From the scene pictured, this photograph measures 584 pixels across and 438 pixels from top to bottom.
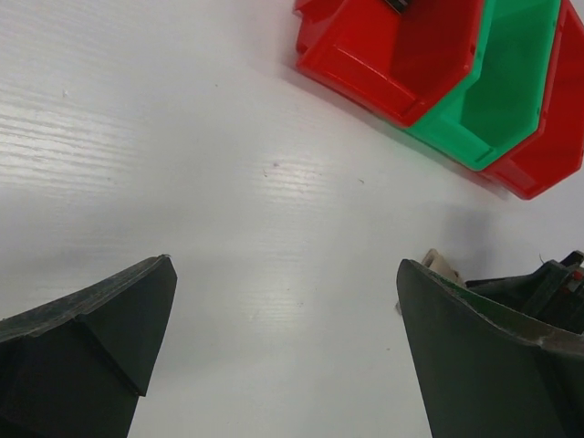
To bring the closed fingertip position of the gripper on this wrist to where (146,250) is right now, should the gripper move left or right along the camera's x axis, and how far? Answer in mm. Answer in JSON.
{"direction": "left", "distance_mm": 87}

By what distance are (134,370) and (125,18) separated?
20.3 cm

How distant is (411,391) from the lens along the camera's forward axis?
1.355 feet

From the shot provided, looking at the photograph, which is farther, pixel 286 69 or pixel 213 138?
pixel 286 69

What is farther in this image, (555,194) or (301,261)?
(555,194)

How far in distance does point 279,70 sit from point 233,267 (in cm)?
14.7

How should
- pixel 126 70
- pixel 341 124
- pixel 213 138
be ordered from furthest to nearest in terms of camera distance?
pixel 341 124
pixel 213 138
pixel 126 70

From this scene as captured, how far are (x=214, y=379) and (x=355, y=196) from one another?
18.4 cm

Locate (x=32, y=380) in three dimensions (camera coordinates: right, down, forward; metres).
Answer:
(-0.047, 0.029, 0.071)

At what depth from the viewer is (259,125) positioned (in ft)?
0.933

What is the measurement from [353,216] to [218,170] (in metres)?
0.132

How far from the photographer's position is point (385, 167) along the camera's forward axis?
36.4 centimetres

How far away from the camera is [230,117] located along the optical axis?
27.1 cm

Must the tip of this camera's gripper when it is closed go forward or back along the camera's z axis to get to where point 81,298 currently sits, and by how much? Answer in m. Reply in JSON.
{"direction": "back", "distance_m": 0.050}

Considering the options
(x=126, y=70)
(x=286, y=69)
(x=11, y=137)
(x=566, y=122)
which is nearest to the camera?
(x=11, y=137)

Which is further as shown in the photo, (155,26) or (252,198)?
(252,198)

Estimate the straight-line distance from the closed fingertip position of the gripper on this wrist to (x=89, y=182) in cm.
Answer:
13.9

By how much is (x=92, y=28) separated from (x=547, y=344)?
0.252 meters

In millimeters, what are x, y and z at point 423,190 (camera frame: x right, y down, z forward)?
(134, -29, 400)

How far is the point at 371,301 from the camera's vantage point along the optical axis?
36.6 centimetres

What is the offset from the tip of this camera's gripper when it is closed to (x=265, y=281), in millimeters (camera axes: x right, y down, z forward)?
(-16, 29, 148)

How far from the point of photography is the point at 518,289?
0.319 meters

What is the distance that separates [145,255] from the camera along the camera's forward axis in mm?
244

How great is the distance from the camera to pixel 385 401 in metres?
0.389

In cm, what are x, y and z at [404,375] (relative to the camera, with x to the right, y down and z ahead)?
(11.6, 16.1, 40.3)

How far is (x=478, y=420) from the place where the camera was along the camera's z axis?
8.1 cm

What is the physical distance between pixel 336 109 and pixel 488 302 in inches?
10.07
